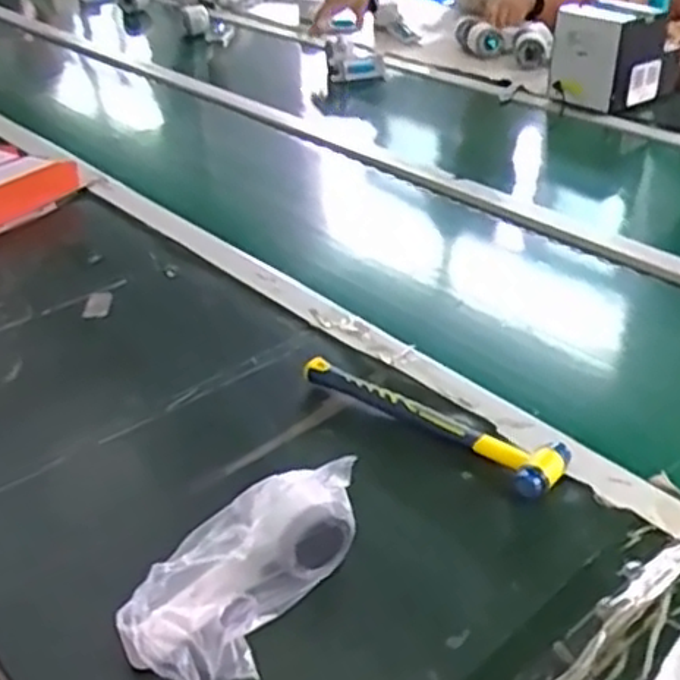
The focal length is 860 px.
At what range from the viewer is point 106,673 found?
0.578 metres

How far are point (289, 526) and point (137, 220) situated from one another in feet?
2.119

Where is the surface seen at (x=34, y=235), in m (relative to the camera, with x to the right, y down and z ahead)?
(-0.381, -0.131, 1.070)

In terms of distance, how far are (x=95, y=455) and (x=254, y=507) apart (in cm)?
20.2

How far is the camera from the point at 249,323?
2.932 ft

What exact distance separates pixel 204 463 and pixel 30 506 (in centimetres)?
13.8

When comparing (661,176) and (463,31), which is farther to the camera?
(661,176)

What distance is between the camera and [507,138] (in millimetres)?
2064

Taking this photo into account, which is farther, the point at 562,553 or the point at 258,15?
the point at 258,15

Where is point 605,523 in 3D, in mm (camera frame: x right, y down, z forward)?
(197, 136, 635)

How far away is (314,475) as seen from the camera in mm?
570

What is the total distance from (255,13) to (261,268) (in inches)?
54.53

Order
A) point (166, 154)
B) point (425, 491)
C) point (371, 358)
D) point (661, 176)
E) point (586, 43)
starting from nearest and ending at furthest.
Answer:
point (425, 491) → point (371, 358) → point (586, 43) → point (166, 154) → point (661, 176)

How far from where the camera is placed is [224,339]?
86.0 centimetres

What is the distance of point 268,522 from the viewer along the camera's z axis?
0.564m

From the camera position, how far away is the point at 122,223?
3.593 feet

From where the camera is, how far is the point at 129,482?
2.288 ft

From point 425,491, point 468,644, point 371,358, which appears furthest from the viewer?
point 371,358

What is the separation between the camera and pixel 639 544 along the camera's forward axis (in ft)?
2.018

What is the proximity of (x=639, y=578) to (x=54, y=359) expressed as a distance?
563 mm

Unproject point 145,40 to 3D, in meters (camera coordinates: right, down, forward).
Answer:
(-0.516, -0.797, 2.276)

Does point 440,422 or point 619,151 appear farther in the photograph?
point 619,151

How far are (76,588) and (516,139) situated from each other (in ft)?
5.665
